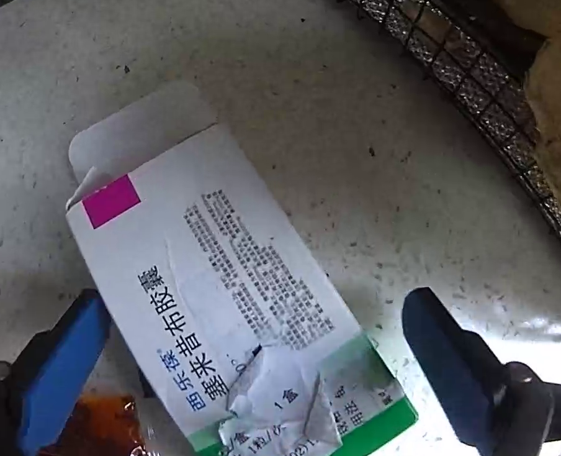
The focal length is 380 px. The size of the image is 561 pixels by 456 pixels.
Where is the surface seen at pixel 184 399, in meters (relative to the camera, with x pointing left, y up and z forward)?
(0.028, -0.052, 0.104)

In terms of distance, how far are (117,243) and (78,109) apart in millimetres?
100

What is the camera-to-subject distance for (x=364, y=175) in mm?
165

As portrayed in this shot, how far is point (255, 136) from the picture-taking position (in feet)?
0.550

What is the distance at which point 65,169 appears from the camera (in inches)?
6.27

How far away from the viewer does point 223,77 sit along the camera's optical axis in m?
0.176

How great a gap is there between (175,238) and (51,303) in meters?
0.077

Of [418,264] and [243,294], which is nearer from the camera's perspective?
[243,294]

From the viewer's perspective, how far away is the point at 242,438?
0.101 meters

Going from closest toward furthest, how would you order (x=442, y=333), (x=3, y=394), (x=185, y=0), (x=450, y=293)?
(x=3, y=394) → (x=442, y=333) → (x=450, y=293) → (x=185, y=0)

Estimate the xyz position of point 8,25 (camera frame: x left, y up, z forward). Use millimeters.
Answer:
(187, 135, 184)

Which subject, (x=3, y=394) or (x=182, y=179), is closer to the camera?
(x=3, y=394)

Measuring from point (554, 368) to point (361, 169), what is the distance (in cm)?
14.1

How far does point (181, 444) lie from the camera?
0.426 ft

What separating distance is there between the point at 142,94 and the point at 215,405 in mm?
146

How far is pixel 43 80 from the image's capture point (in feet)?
0.567

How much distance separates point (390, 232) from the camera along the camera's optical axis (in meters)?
0.158

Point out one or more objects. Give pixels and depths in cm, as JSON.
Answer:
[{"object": "speckled counter", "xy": [6, 109], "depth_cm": 16.7}, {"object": "flattened white medicine box", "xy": [228, 296], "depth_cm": 11.3}, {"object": "red sauce packet", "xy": [105, 439], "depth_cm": 11.8}]
